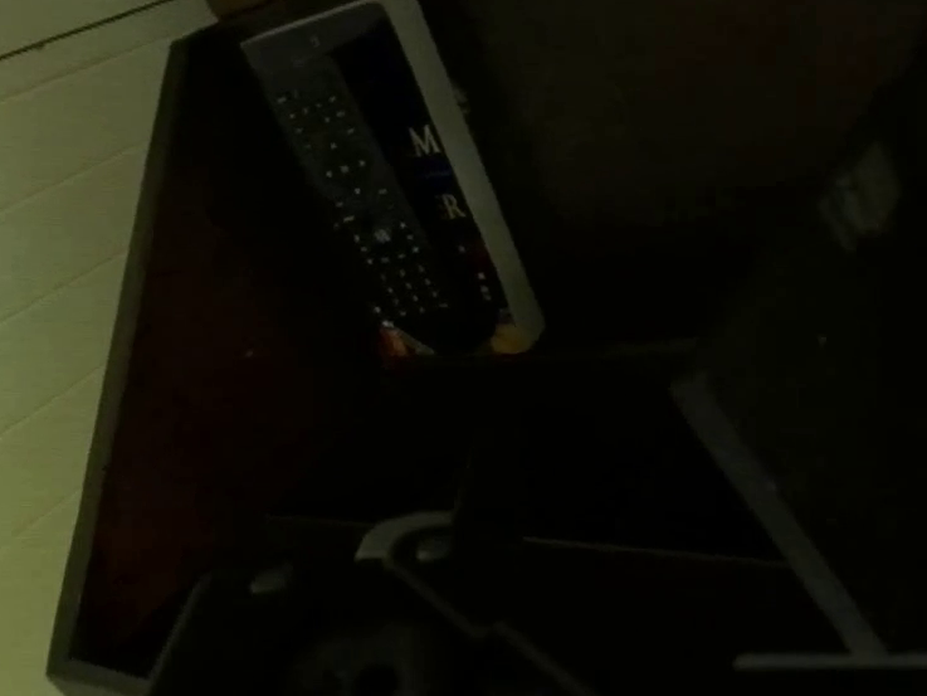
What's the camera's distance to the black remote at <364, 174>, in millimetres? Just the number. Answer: 453
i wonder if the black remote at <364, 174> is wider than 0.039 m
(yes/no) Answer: yes
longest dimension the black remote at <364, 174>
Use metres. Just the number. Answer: 0.185
